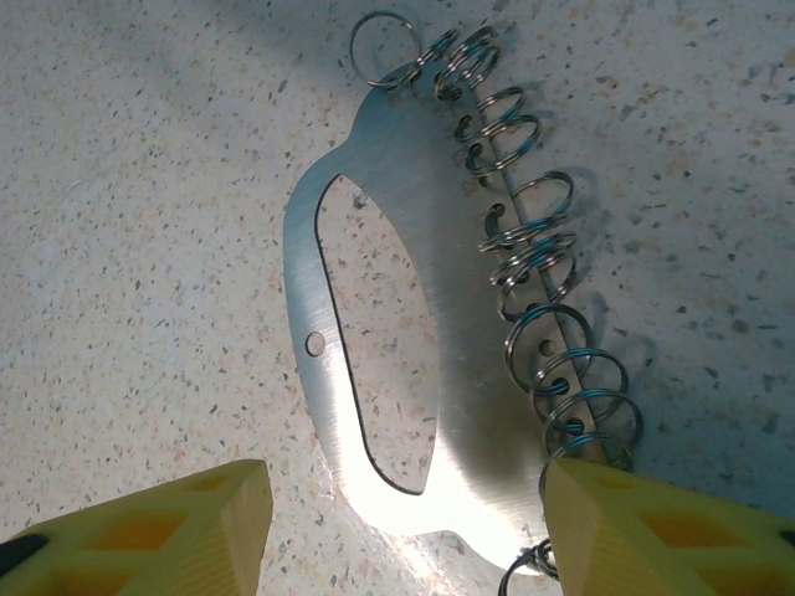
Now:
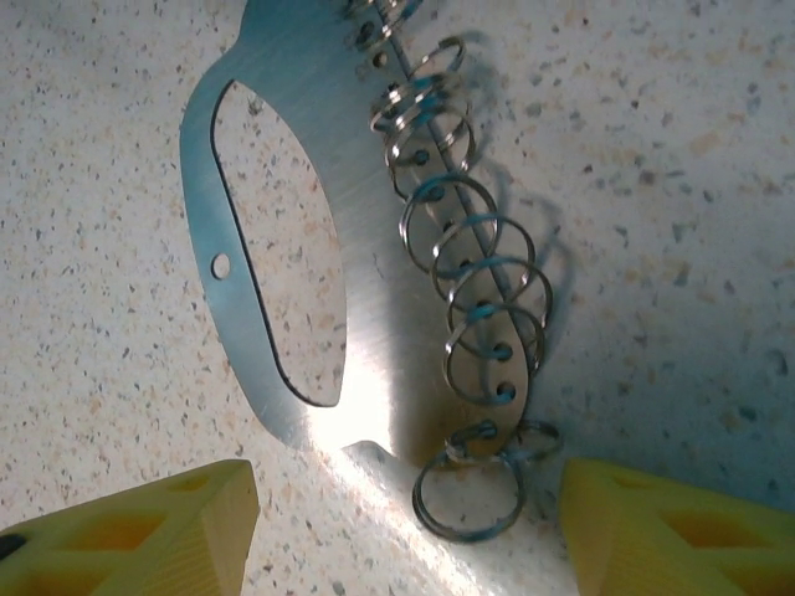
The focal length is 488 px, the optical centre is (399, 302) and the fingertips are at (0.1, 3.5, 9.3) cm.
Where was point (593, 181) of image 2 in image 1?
[686, 322]
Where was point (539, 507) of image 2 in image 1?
out of view
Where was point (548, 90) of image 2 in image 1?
[647, 230]
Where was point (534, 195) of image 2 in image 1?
[628, 326]
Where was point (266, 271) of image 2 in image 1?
[360, 355]
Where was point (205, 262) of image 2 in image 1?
[300, 338]
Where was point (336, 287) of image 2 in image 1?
[427, 381]
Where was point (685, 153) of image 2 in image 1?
[778, 309]
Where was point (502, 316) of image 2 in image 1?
[595, 443]
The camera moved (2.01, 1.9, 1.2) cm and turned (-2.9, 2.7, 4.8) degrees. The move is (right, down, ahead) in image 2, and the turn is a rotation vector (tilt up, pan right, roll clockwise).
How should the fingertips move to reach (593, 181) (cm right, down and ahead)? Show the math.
In image 1: (686, 322)
Lens distortion: small
With the camera's turn undone = (686, 322) rotated by (2.9, -2.7, -4.8) degrees = (656, 275)
Parallax in y = 275 - 181 = 94 px
Pixels from centre = 275 - 302 = -27 px
Depth = (focal length * move down - pixels from centre * move ahead) / parallax = (488 * 1.9 - (-27) * 1.2) / 94 = (927.2 - (-32.4)) / 94 = 959.6 / 94 = 10.2 cm
Right of the camera = (x - centre x) * depth / focal length = (593 - 399) * 10.2 / 488 = 4.1 cm
Down from the camera = (y - centre y) * depth / focal length = (181 - 302) * 10.2 / 488 = -2.5 cm
From the fingertips = (right, down, depth) - fingertips = (4.1, -2.5, 10.2) - (0.1, 3.5, 9.3) = (4.0, -6.0, 0.9) cm
If I closed now, would that point be between the fingertips? no
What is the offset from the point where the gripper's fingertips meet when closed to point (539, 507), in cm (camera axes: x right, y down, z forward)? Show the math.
In image 1: out of view, so can't triangulate
Depth ~ 10.3 cm
Right of the camera = (x - centre x) * depth / focal length = (539 - 399) * 10.3 / 488 = 3.0 cm
Down from the camera = (y - centre y) * depth / focal length = (507 - 302) * 10.3 / 488 = 4.3 cm
From the fingertips = (right, down, depth) - fingertips = (3.0, 4.3, 10.3) - (0.1, 3.5, 9.3) = (2.9, 0.8, 1.0) cm
If I closed now, would that point be between the fingertips? maybe
